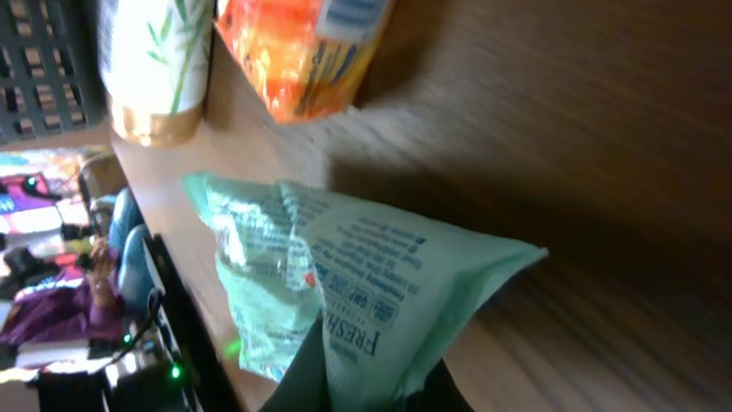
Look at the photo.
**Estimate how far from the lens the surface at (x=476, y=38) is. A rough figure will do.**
Its depth is about 3 inches.

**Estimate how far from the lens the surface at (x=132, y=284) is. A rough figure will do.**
Its depth is about 60 inches.

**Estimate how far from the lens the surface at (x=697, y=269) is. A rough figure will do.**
Its depth is about 2 inches.

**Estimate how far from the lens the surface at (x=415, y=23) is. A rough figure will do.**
Its depth is about 4 inches.

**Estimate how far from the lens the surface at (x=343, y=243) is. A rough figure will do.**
Its depth is about 3 inches.

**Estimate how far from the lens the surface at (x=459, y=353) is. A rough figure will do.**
Its depth is about 4 inches.

